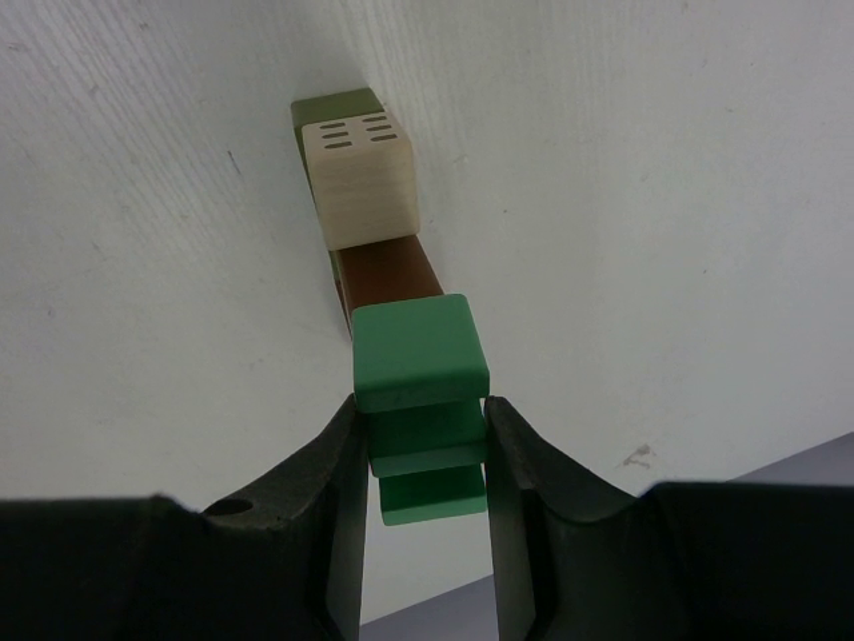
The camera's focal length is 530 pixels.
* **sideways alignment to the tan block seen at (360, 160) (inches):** left by 0.7
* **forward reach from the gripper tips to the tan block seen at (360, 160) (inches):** 1.6
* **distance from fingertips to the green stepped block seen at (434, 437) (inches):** 0.9
